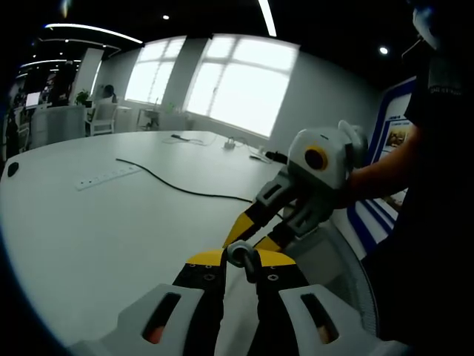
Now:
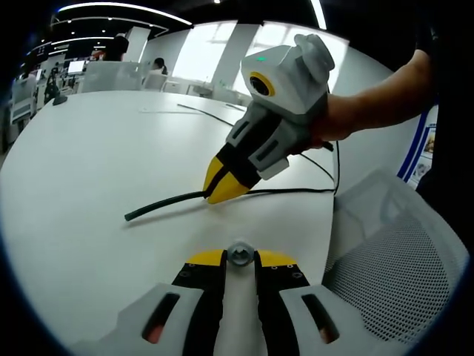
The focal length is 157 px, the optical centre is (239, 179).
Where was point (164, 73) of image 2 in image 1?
[114, 101]
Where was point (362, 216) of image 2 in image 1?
hidden
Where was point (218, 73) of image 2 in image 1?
[167, 94]
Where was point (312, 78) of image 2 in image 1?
moved
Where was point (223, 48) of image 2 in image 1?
[172, 66]
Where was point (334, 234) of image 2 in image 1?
hidden
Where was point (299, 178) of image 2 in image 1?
hidden
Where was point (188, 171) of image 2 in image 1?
[124, 284]
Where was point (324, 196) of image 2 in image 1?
hidden
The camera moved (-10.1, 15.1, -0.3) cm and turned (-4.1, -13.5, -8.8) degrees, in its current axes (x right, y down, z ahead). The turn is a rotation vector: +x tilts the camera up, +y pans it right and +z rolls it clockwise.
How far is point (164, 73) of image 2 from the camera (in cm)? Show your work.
In image 1: (114, 101)
Lens distortion: too large to triangulate
Estimated depth ≈ 220.6 cm
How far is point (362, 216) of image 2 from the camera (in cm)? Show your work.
In image 1: hidden, so can't triangulate
Estimated depth ≈ 25.3 cm
